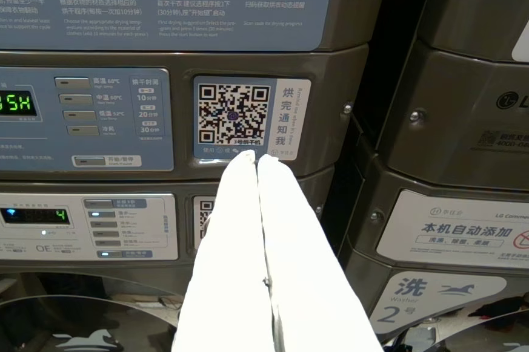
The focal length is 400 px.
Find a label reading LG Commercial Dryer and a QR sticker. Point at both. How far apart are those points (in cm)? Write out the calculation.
Label reading LG Commercial Dryer: pixel (444, 230), depth: about 44.8 cm
QR sticker: pixel (231, 103), depth: about 34.4 cm
Gap across the image: about 27.3 cm
Depth gap = 44.8 - 34.4 = 10.4 cm
Distance = sqrt(gap across the image^2 + depth gap^2) = sqrt(27.3^2 + 10.4^2) = 29.2 cm
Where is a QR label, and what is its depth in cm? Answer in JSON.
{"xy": [202, 202], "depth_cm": 42.2}
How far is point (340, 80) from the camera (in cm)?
34.5
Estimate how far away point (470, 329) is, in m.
0.604
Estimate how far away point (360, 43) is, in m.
0.332
